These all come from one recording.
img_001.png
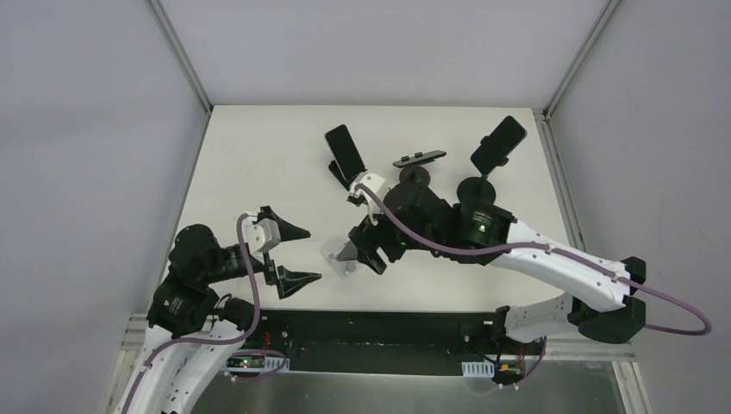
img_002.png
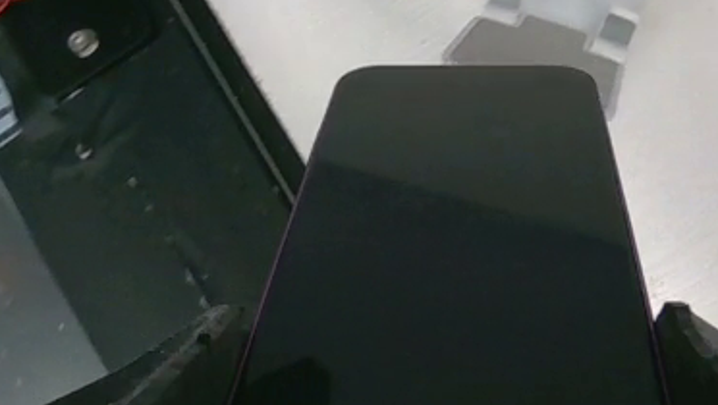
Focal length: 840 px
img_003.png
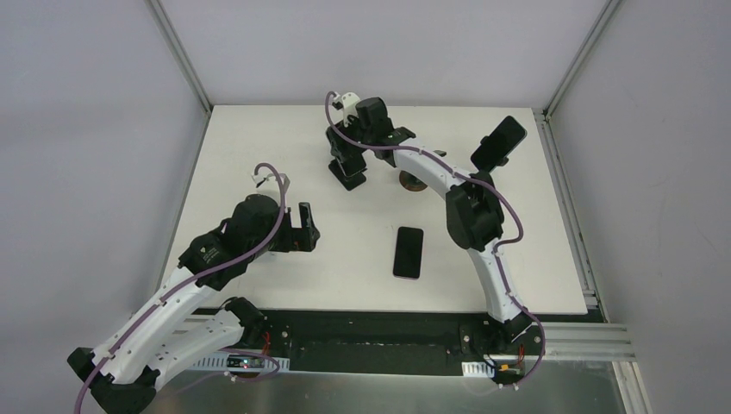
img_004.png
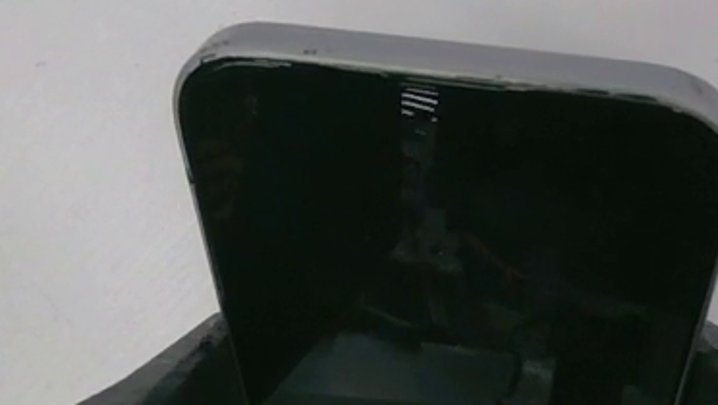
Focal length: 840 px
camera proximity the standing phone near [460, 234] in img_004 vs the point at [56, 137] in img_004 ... standing phone near [460, 234] in img_004
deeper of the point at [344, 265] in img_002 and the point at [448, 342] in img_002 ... point at [344, 265] in img_002
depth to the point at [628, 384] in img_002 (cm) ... 12.9
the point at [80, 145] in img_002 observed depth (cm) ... 45.4
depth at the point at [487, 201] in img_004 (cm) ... 10.6
